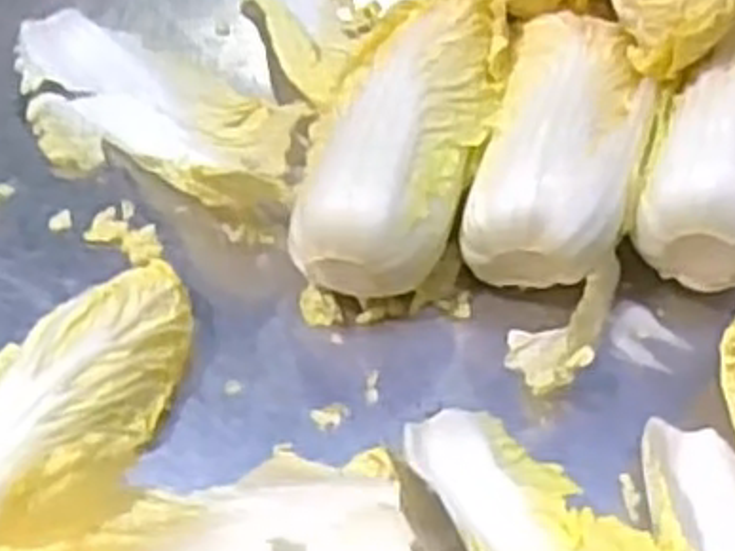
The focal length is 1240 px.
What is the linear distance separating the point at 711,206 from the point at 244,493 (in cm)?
22.7

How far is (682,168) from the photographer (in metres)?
0.526

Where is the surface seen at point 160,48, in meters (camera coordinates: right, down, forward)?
(-0.106, -0.116, 0.640)

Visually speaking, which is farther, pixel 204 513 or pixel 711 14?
pixel 711 14

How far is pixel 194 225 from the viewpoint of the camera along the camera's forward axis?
23.35 inches

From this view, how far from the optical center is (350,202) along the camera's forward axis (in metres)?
0.518

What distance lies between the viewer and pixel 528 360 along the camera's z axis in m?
0.549

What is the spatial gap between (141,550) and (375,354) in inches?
5.61

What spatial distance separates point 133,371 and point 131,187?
4.66 inches

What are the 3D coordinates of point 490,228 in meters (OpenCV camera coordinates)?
(0.053, -0.020, 0.529)

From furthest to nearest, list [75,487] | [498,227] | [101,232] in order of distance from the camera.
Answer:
[101,232] → [498,227] → [75,487]

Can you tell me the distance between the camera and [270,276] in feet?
1.888

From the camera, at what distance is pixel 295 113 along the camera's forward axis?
0.610m

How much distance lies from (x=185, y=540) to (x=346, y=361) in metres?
0.119

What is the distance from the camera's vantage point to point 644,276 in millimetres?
567

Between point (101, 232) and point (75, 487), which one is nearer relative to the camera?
point (75, 487)

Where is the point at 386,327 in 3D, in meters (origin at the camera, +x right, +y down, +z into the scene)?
(0.009, 0.024, 0.564)

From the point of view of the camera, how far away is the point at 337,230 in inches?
20.39

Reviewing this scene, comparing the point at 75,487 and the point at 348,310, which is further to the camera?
the point at 348,310

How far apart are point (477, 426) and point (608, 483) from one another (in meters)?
0.060

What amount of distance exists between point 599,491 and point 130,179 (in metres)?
0.265

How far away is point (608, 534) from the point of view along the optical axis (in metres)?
0.478

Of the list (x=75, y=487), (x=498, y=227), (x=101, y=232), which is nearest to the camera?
(x=75, y=487)
